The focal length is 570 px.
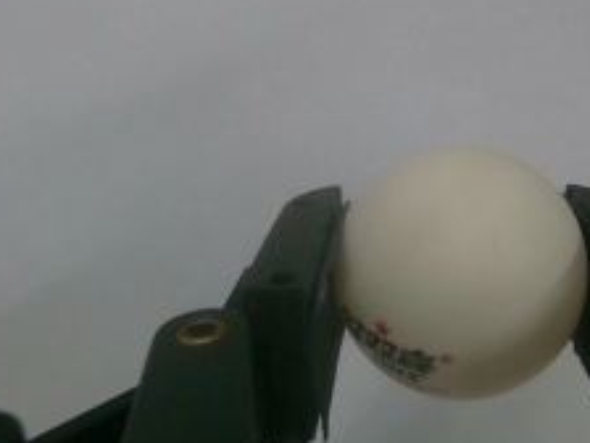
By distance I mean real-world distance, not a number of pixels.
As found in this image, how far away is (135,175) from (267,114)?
0.051 meters

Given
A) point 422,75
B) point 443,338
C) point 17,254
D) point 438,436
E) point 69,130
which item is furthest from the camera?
point 422,75

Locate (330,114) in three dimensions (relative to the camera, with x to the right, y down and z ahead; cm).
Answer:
(1.4, -4.1, 21.9)

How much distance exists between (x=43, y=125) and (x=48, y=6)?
5.8cm

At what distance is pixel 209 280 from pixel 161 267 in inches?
0.60

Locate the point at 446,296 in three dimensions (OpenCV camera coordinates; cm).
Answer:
(1.8, 0.9, 6.8)

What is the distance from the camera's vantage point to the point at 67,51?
0.746 feet

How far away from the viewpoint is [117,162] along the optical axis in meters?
0.206

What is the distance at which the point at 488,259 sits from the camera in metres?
0.067

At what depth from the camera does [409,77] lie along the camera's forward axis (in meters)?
0.231

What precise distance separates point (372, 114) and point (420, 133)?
2.0 centimetres

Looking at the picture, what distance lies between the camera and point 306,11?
0.245 metres

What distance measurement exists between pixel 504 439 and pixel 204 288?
0.335ft

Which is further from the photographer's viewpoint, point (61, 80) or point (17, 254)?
point (61, 80)

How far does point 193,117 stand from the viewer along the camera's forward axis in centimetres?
21.6

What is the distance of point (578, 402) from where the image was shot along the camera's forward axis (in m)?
0.171

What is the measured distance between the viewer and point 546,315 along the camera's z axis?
2.72 inches

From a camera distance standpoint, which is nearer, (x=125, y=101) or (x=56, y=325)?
(x=56, y=325)

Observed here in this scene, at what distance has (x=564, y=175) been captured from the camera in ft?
0.693

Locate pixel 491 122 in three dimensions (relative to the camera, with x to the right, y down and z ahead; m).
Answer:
(0.080, -0.040, 0.221)

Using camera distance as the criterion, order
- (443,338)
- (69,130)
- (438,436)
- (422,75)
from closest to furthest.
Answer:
(443,338) < (438,436) < (69,130) < (422,75)

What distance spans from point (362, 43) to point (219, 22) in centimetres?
5.9

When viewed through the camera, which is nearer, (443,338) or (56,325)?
(443,338)
